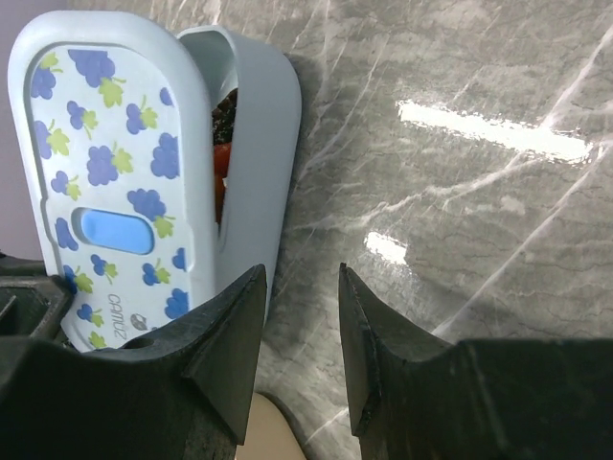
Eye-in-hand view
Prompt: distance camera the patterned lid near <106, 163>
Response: 0.167 m

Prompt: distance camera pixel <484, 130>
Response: 0.138 m

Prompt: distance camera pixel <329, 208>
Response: 0.196 m

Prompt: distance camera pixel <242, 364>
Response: 0.106 m

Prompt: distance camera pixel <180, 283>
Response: 0.177 m

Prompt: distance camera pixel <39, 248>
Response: 0.702 m

